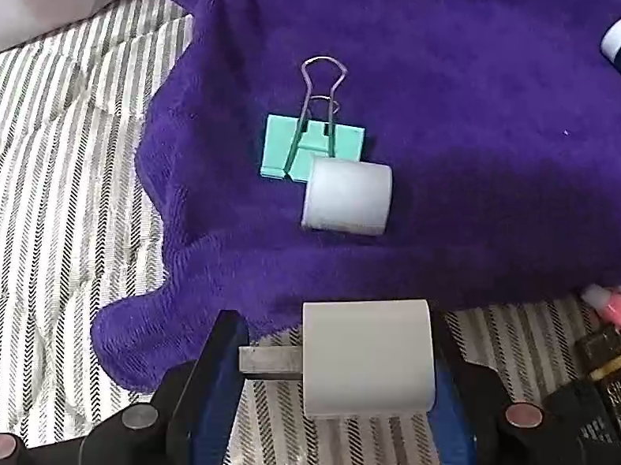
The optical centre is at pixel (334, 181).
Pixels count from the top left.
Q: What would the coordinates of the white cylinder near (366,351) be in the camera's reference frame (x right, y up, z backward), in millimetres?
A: (8, -32, -99)
